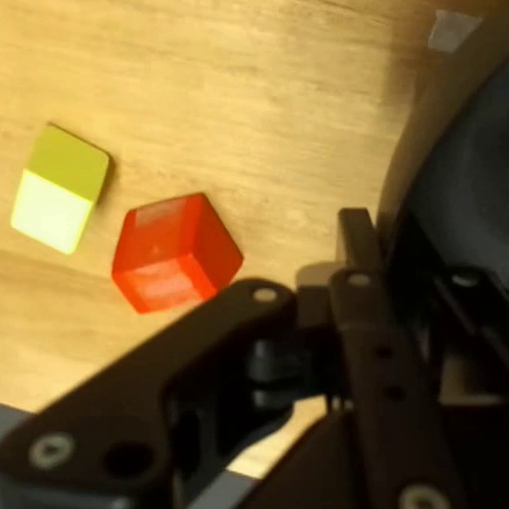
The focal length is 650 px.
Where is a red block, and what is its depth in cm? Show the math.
Position in the image: (175, 254)
Edges: (112, 268), (232, 238)
Apparent span = sqrt((232 - 112)^2 + (268 - 238)^2) = 124 px
Physical span ≈ 5.0 cm
Distance = focal length * physical span / apparent span = 650 * 5.0 / 124 = 26.2 cm
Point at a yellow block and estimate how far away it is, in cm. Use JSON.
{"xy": [61, 188], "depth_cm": 24.1}
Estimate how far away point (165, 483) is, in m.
0.086
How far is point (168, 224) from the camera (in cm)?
26.2
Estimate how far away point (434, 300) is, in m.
0.130
